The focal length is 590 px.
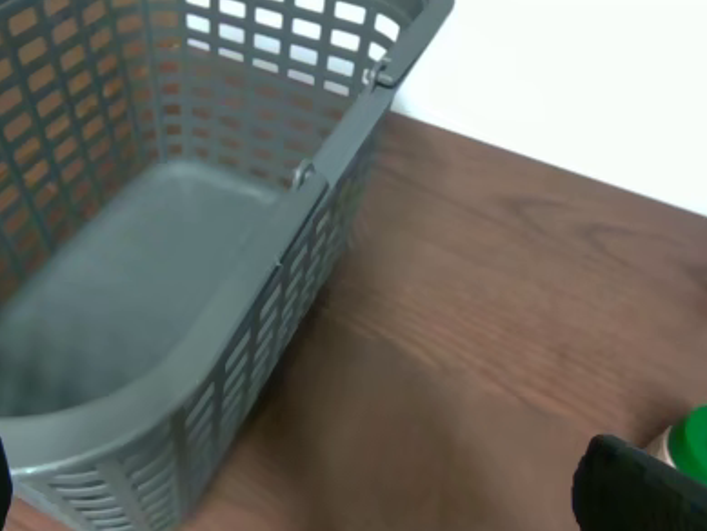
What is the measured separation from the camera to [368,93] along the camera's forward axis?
315 millimetres

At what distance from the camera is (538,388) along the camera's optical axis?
0.54m

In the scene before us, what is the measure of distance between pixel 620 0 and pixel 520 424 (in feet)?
1.38

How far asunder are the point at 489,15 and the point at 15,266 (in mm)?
546

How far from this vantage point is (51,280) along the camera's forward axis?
501mm

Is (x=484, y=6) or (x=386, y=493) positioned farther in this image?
(x=484, y=6)

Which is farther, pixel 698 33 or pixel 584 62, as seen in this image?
pixel 584 62

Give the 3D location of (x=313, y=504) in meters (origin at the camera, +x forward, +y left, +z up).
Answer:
(0.443, 0.031, -0.179)

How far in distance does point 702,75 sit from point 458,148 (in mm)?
256

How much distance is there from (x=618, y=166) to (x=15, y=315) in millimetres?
663

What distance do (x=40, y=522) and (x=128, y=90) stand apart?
1.229 ft

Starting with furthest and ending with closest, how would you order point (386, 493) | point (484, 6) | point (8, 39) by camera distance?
1. point (484, 6)
2. point (386, 493)
3. point (8, 39)

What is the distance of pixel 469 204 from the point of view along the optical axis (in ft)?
2.25

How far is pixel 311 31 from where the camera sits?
488mm

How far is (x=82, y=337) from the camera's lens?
47.3 cm

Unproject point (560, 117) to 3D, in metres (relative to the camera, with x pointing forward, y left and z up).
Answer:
(0.709, -0.237, 0.172)

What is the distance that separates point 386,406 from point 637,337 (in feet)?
0.85

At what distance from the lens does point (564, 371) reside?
55.3cm

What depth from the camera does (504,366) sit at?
0.55m

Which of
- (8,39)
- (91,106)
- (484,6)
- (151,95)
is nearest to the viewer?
(8,39)

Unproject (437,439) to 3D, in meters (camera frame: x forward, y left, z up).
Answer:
(0.493, -0.066, -0.142)

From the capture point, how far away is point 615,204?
71.3cm
